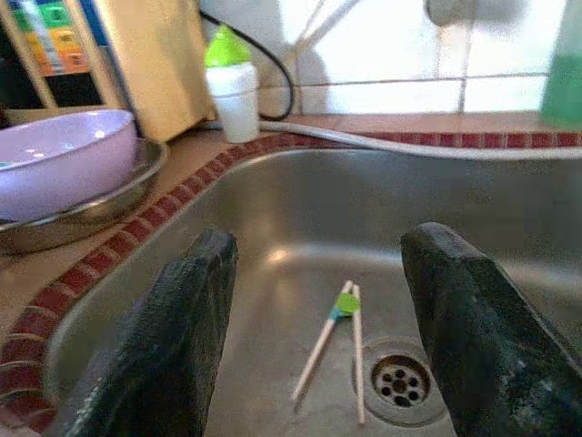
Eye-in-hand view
If I'm looking through this camera, how far away is the metal plate at (x=100, y=204)? -> 10.2 inches
Let me know the depth of the drain at (x=397, y=380). -> 13.1 inches
Along the camera's optical axis, how much farther is pixel (x=232, y=103) than pixel (x=180, y=276)? -> 12.5 inches
Is pixel (x=502, y=150) or pixel (x=174, y=337) the nearer one? -> pixel (x=174, y=337)
